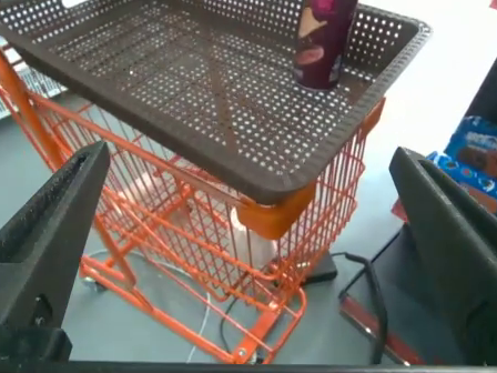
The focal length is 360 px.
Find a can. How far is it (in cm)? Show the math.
Location: (326, 29)
Edges: (299, 21), (349, 34)
Size in pixels = √((349 − 299)² + (34 − 21)²) = 52 px
Actual size ≈ 5.9 cm
Distance from the camera = focal length × actual size / size in pixels = 360 × 5.9 / 52 = 40.8 cm
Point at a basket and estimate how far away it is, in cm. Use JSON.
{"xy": [233, 173], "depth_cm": 31.2}
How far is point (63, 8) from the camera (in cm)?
58.9
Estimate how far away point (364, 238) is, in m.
1.182
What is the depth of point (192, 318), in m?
1.012
